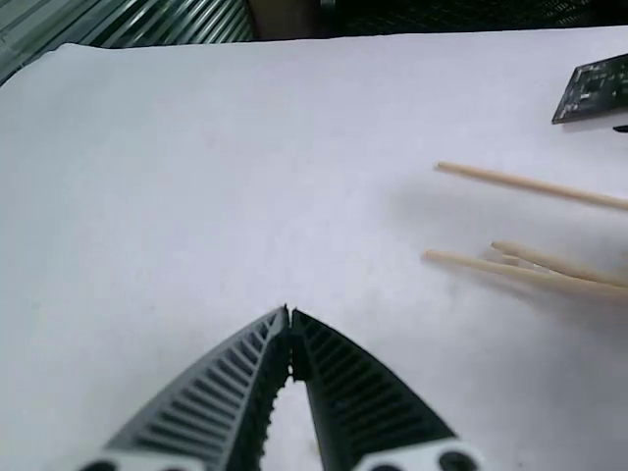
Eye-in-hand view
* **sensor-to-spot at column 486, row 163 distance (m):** 0.300
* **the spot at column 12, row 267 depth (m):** 0.314
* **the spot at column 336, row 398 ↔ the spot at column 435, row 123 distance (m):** 0.282
